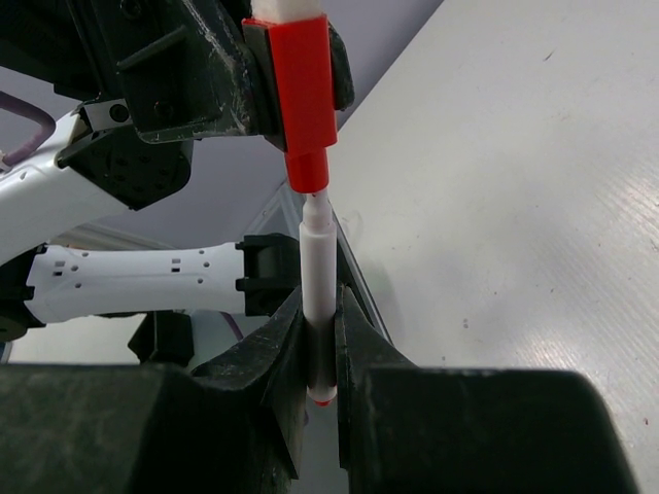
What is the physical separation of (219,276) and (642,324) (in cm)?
35.5

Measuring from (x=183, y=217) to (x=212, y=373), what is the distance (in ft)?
2.29

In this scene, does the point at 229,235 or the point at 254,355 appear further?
the point at 229,235

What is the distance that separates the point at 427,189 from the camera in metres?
0.47

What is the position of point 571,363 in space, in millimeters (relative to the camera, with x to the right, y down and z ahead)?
(181, 92, 310)

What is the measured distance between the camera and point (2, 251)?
0.29 metres

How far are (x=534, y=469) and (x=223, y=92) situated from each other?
0.267 feet

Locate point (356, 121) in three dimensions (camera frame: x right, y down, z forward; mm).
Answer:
(30, -191, 625)

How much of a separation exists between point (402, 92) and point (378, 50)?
96 mm

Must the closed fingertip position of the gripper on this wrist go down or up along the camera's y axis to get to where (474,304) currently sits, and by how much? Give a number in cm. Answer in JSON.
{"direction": "down", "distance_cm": 3.8}

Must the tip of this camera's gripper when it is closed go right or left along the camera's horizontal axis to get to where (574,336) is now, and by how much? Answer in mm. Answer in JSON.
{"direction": "right", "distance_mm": 191}

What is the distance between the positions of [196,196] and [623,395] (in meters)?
0.64

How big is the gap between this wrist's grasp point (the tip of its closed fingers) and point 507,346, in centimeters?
26.3

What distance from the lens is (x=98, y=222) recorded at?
668 millimetres

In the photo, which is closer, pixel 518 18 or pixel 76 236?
pixel 518 18

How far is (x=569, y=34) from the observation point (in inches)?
15.60

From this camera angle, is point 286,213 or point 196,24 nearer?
point 196,24

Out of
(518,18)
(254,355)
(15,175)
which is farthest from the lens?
(518,18)

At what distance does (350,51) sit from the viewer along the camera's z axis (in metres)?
0.60

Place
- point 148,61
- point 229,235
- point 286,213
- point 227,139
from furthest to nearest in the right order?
point 229,235
point 286,213
point 227,139
point 148,61

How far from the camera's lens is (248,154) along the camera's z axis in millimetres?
670

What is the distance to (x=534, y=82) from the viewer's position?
0.41 meters

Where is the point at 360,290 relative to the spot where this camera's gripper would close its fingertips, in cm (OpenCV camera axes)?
(3.4, 3.8, 34.9)

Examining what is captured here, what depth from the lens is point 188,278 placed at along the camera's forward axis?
395mm

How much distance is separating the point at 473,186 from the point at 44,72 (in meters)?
0.37

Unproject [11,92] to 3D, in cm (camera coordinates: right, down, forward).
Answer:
(-40.3, -19.0, 49.5)

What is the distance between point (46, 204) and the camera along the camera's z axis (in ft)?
0.87
